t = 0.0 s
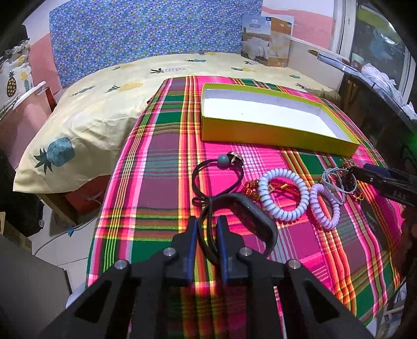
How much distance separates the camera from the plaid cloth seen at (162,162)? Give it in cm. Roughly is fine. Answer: 17
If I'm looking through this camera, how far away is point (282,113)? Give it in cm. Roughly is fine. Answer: 27
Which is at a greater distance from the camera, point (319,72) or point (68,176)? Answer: point (319,72)
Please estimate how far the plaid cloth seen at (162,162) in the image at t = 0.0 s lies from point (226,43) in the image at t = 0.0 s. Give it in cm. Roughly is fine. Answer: 166
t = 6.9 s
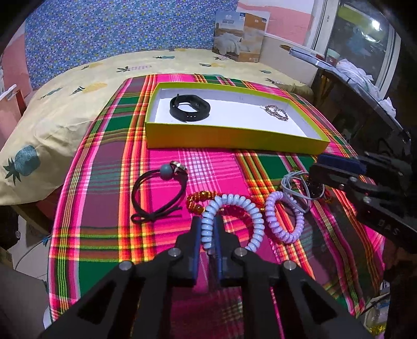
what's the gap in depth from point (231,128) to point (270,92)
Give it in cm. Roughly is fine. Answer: 23
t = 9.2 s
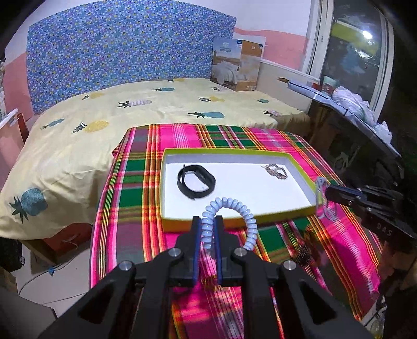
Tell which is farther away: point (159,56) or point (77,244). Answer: point (159,56)
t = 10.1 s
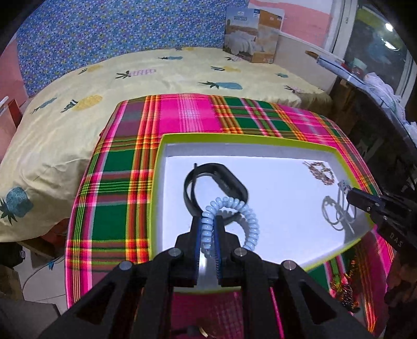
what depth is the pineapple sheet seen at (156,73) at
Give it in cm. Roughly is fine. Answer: 59
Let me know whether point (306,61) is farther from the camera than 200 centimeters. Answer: no
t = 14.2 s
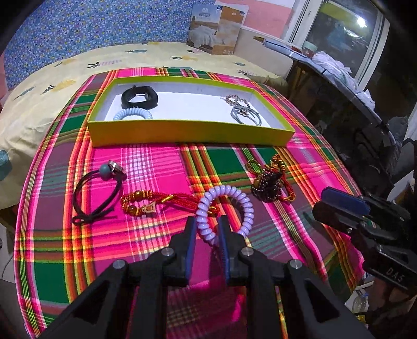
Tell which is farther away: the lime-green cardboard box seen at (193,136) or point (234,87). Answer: point (234,87)
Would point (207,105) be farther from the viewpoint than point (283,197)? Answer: yes
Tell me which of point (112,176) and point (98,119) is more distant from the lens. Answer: point (98,119)
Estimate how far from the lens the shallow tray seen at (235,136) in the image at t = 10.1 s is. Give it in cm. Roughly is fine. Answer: 18
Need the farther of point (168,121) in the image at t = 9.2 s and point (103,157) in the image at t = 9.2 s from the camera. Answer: point (168,121) in the image at t = 9.2 s
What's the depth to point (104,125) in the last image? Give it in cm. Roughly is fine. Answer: 13
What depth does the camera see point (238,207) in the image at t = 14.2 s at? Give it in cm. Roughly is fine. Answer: 15
